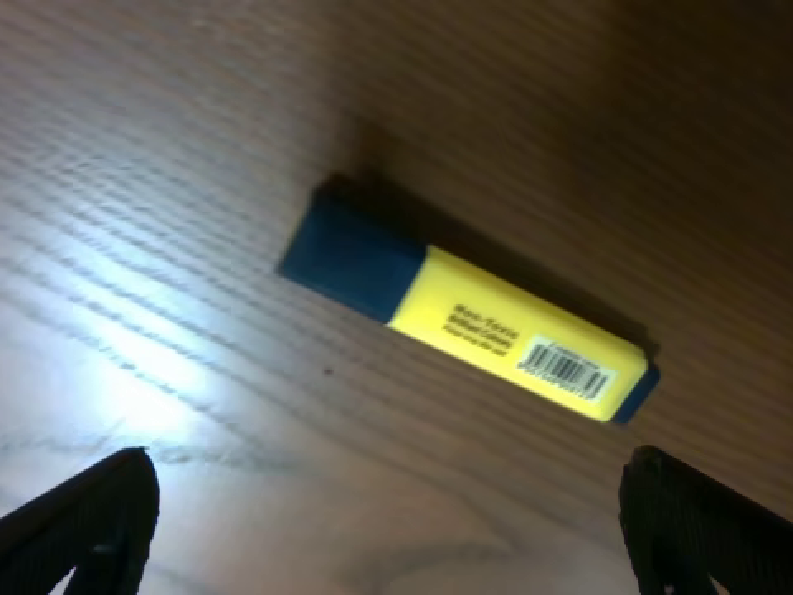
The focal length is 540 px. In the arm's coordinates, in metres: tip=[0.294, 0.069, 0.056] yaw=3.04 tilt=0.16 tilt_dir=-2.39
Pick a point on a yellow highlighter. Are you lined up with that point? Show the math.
Yellow highlighter: pixel (384, 273)
Spot straight below the gripper: (360, 340)
Error right in the picture ≈ 0.005 m
Error up in the picture ≈ 0.026 m
Picture right, in the arm's axes = (cos(yaw), sin(yaw)) = (cos(3.04), sin(3.04)) = (-0.995, 0.101)
Picture up, in the arm's axes = (-sin(yaw), cos(yaw)) = (-0.101, -0.995)
Move = error right × picture right + error up × picture up = 0.005 × (-0.995, 0.101) + 0.026 × (-0.101, -0.995) = (-0.008, -0.025) m
Target = tip + move = (0.294, 0.069) + (-0.008, -0.025) = (0.286, 0.044) m
Length of the move = √((-0.008)² + (-0.025)²) = 0.026 m
Lined up (within 0.02 m)? 0.026 ≥ 0.02, so no
